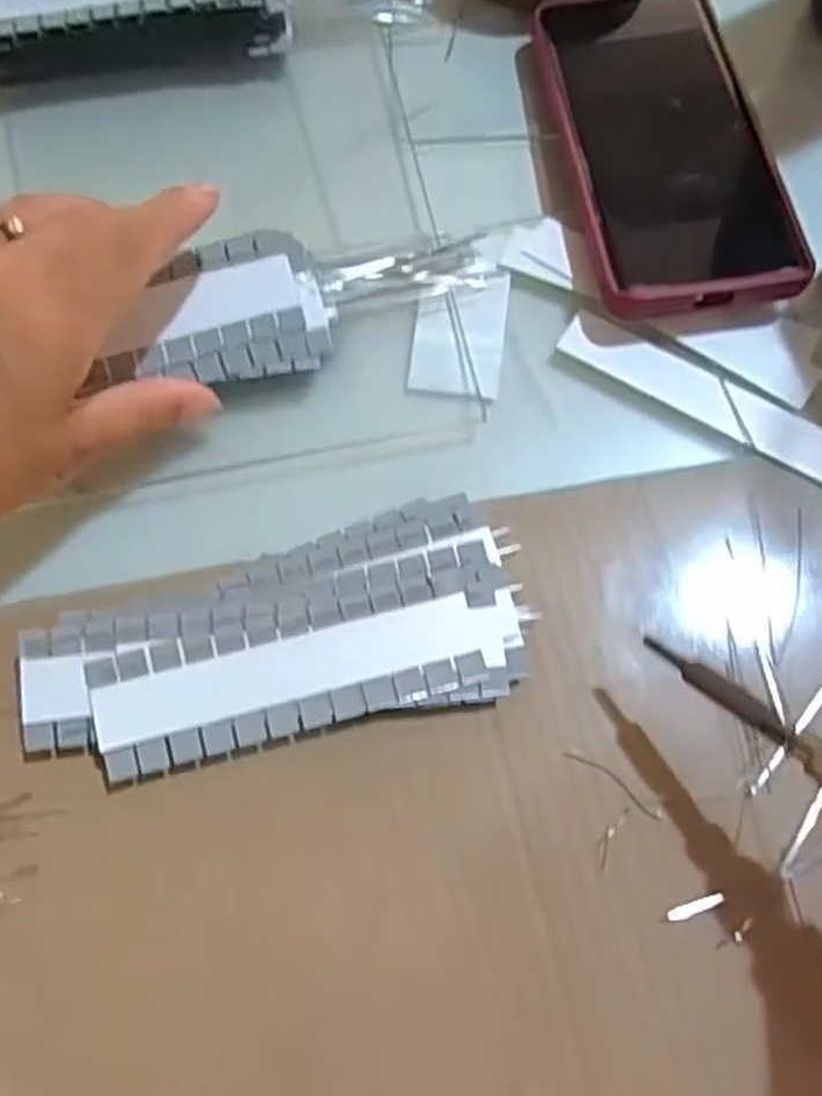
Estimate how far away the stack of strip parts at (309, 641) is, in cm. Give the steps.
Endpoints: (18, 705), (522, 590)
Actual size ≈ 17.4 cm
Size in pixels = √((522 - 18)² + (705 - 590)²) = 517 px
Focal length ≈ 840 px
Depth = focal length · actual size / size in pixels = 840 · 17.4 / 517 = 28.3 cm
